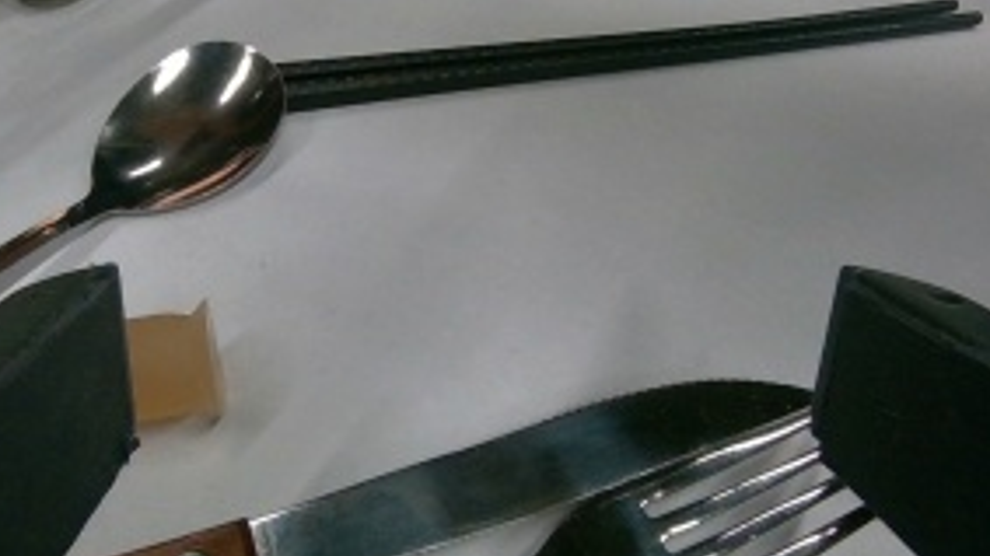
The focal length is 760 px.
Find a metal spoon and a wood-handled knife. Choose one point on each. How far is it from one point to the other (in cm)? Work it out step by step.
Metal spoon: at (190, 127), depth ≈ 17.1 cm
Wood-handled knife: at (505, 487), depth ≈ 12.8 cm
Difference in the image plane ≈ 9.4 cm
Depth difference = 17.1 - 12.8 = 4.3 cm
Straight-line distance = √(difference in the image plane² + depth difference²) = √(9.4² + 4.3²) = 10.3 cm
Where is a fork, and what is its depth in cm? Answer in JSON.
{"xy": [662, 547], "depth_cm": 12.4}
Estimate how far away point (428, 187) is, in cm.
17.9
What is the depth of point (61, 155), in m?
0.176
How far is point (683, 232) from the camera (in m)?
0.177
